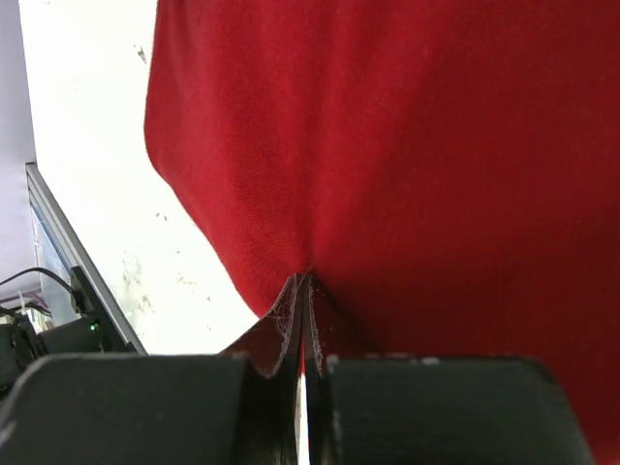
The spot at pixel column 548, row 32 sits 8.8 cm from the camera.
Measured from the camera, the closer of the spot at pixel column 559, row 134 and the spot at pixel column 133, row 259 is the spot at pixel column 559, row 134.
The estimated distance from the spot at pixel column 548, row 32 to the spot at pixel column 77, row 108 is 39.7 cm.
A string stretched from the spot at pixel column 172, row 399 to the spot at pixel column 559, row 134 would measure 10.2 cm.
